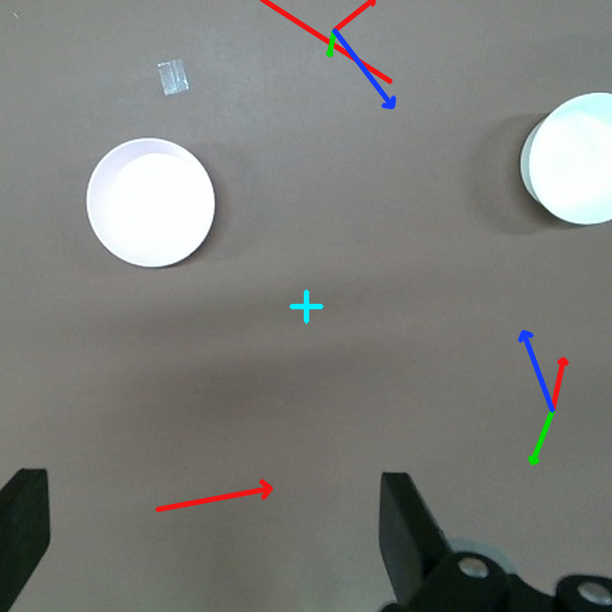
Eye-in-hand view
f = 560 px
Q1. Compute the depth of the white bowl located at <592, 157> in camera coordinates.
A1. 526 mm.

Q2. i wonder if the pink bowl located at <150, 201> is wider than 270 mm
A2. No.

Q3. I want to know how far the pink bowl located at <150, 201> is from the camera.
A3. 563 mm.

